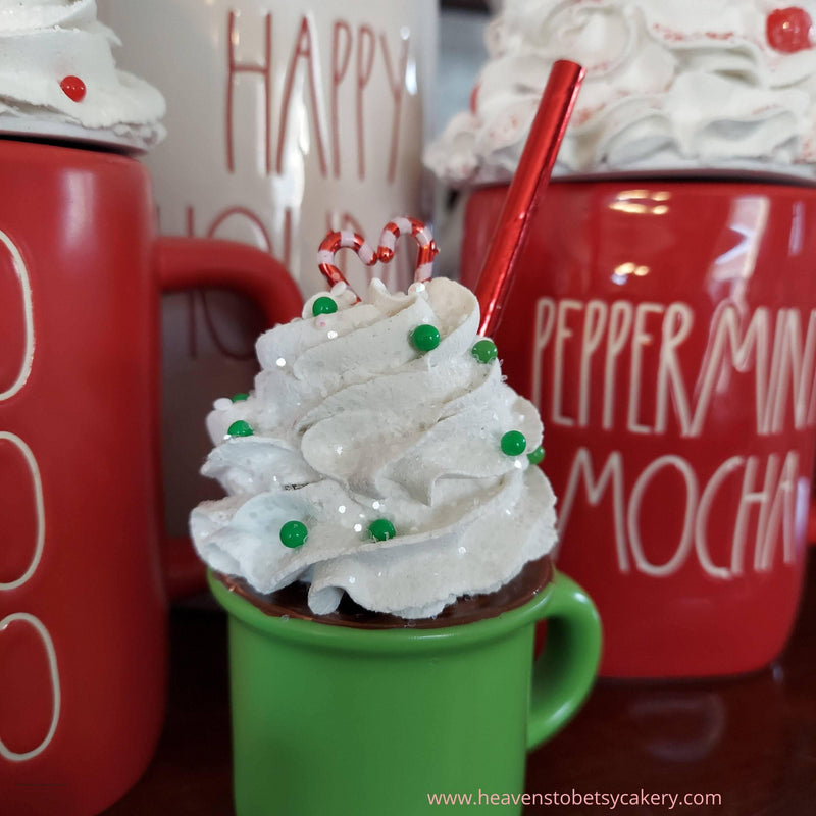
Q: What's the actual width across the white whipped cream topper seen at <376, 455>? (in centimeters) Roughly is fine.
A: 6 centimeters
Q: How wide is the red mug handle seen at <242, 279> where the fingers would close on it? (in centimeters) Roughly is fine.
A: 3 centimeters
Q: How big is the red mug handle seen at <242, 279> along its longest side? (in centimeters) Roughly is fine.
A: 7 centimeters
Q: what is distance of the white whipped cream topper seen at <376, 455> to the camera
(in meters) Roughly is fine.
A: 0.22 meters
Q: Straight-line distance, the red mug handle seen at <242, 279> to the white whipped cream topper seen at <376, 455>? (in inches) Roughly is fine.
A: 3 inches
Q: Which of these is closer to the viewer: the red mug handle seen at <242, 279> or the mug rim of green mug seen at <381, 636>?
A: The mug rim of green mug
